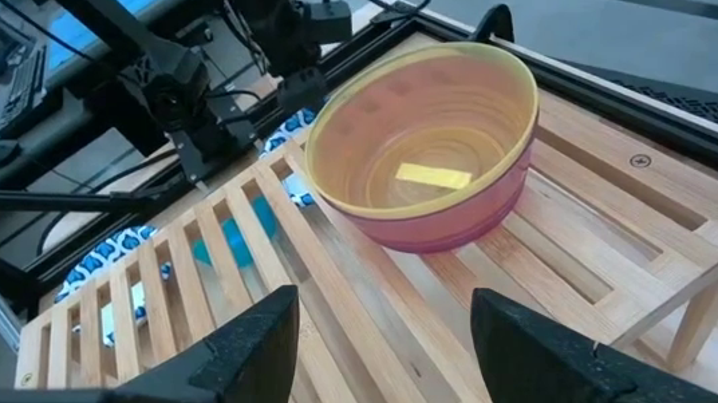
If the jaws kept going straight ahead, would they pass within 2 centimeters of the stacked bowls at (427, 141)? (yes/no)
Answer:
No.
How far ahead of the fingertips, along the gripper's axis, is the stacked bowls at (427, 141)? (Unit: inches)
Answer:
6.7 inches or so.
